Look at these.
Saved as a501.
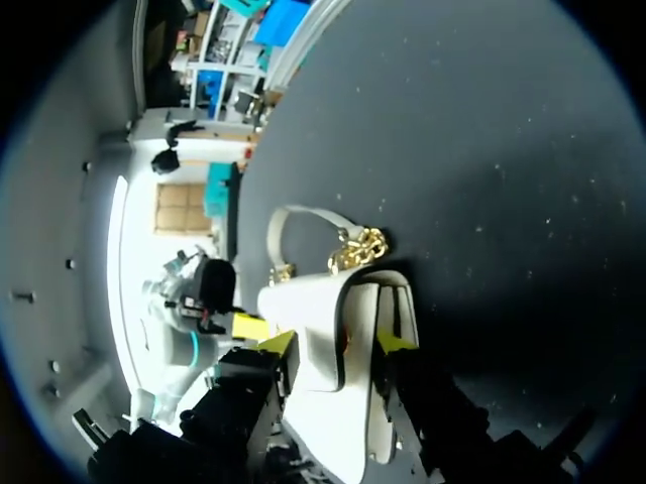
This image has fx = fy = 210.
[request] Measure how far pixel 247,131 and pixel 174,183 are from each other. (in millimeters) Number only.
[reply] 1449
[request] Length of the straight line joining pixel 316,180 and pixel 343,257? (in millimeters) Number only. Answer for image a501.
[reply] 97
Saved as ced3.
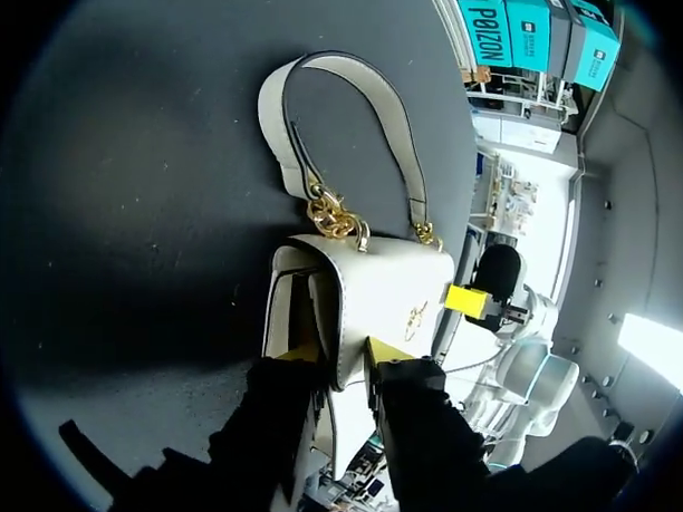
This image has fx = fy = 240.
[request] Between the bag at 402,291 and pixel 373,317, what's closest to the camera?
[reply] pixel 373,317
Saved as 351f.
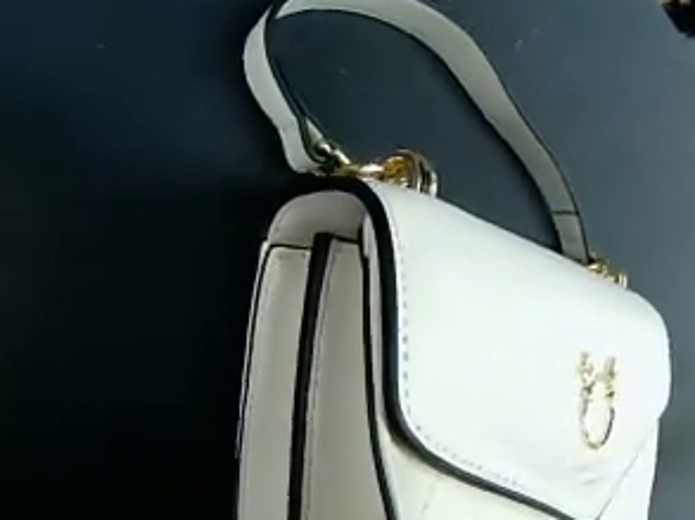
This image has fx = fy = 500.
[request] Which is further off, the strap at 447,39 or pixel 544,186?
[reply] pixel 544,186
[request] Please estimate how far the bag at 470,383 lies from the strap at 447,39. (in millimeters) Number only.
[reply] 150
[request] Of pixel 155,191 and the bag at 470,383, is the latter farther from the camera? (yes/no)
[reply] no
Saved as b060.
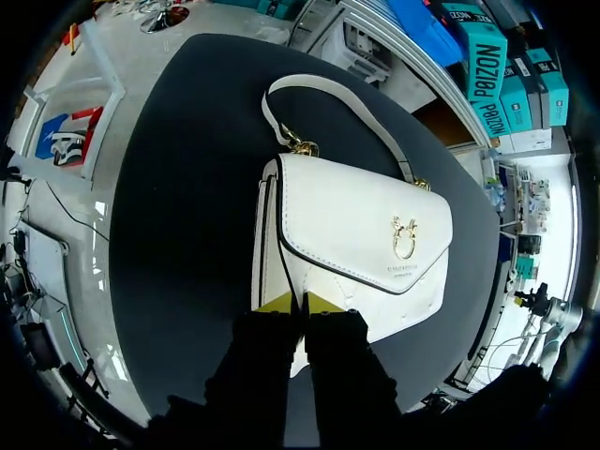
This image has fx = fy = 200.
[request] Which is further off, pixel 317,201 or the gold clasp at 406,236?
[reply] gold clasp at 406,236
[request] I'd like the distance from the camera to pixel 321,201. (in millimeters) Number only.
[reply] 109
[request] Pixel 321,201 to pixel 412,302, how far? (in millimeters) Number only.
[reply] 154
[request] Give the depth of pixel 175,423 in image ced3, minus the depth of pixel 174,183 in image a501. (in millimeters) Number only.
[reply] -2428
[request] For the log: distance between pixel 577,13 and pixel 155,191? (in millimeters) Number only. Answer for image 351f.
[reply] 286
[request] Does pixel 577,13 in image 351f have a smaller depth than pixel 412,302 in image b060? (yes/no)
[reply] no
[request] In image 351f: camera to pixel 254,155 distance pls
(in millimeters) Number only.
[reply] 151
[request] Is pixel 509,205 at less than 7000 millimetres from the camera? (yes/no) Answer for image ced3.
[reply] yes
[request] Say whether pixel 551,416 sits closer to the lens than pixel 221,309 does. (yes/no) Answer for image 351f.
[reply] yes
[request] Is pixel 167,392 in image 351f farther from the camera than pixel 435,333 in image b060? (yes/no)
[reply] no
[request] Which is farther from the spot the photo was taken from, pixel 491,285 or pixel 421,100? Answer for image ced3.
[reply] pixel 491,285
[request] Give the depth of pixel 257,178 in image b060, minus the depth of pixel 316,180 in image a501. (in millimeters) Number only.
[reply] -54
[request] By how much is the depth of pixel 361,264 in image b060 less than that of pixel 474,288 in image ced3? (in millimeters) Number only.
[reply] 179
